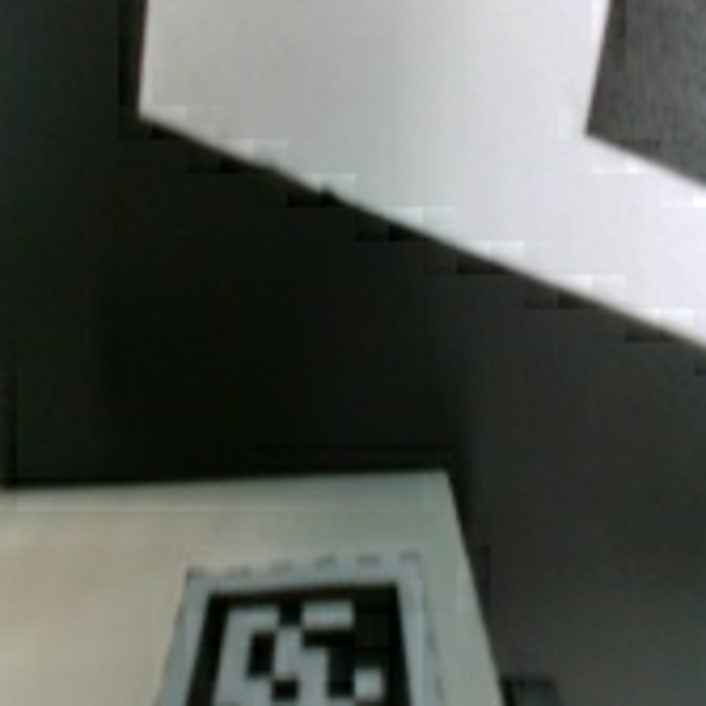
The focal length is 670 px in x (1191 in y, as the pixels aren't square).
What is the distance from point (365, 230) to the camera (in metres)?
0.081

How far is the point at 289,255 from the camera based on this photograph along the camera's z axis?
82 mm

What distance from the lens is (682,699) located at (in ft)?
0.316

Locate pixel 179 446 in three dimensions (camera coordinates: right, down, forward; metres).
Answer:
(-0.022, 0.007, 0.086)

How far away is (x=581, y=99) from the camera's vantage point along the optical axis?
3.07 inches

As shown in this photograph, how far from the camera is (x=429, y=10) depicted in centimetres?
7.6

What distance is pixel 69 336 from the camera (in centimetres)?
8.3

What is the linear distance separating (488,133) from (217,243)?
33 mm

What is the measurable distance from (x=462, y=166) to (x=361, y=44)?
0.048 ft

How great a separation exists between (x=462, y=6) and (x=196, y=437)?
0.044 meters

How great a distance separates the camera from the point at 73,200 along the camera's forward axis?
8.0 cm

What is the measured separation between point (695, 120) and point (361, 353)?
4.2 centimetres

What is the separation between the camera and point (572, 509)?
0.295 ft

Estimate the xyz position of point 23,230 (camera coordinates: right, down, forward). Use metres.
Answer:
(-0.039, -0.008, 0.080)

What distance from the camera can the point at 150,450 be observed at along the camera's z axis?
8.6 cm

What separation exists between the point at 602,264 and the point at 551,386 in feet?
0.035

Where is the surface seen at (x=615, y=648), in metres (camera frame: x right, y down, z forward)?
(0.037, 0.024, 0.094)
